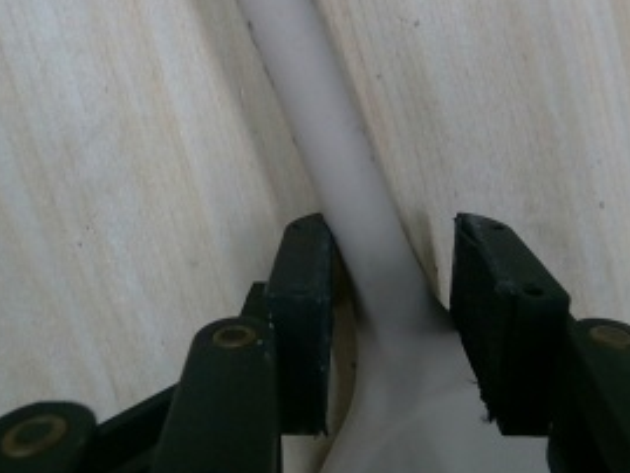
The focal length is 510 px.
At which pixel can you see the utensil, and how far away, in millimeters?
(324, 120), 106 millimeters

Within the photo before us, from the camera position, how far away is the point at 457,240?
90 millimetres

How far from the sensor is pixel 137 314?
11.2cm

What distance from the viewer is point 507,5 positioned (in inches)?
4.40

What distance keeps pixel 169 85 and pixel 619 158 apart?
0.105 metres

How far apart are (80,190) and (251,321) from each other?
58mm

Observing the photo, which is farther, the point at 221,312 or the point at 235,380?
the point at 221,312

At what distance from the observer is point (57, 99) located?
107mm

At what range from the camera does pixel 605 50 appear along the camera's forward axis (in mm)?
114

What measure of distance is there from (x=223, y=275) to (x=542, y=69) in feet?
0.283

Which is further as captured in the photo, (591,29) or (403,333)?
(591,29)

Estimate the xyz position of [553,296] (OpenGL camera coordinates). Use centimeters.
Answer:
(3.4, -0.8, -7.0)

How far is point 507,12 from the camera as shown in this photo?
0.367ft

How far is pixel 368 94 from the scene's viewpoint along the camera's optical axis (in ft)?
0.365

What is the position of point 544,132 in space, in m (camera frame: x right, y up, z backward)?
(0.054, 0.024, -0.115)

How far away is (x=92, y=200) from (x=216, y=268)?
2.9 centimetres

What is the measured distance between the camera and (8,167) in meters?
0.108
